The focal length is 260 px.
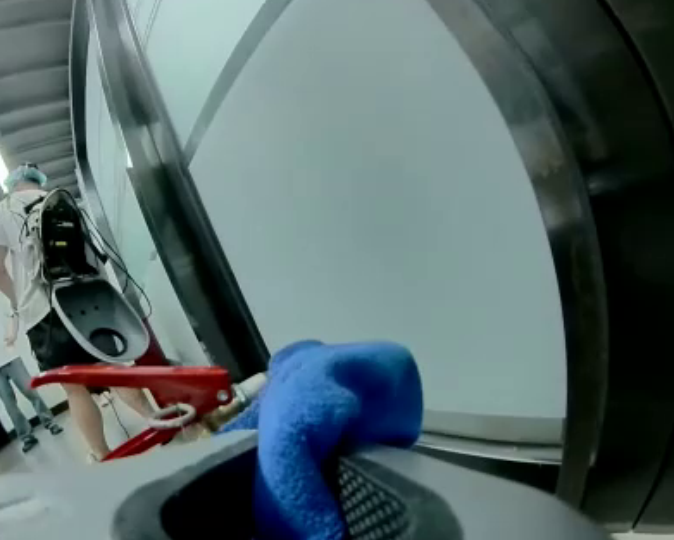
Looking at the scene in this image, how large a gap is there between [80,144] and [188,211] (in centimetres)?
261.6

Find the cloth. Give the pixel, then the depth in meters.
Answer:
(319, 444), 0.075 meters

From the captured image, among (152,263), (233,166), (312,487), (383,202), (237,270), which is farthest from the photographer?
(152,263)

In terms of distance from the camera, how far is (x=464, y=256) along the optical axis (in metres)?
0.28

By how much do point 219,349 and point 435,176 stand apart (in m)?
0.66

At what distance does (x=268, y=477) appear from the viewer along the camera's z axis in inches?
2.71

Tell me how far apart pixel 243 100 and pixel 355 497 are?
515 millimetres

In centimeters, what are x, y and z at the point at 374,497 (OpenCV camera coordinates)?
(1.4, 6.7, 6.1)

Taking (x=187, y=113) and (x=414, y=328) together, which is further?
(x=187, y=113)

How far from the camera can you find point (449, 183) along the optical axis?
26.1 cm

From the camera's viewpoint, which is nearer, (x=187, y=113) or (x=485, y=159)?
(x=485, y=159)

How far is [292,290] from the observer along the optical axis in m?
0.47

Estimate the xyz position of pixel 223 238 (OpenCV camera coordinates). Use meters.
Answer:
(-0.261, -0.077, 0.569)

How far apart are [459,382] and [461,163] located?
26.3cm

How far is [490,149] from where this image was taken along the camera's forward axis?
22.6 centimetres

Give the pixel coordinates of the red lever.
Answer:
[130, 380]

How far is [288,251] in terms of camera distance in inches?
17.52

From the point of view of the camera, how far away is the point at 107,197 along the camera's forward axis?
1579 mm

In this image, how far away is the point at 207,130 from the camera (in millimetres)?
479
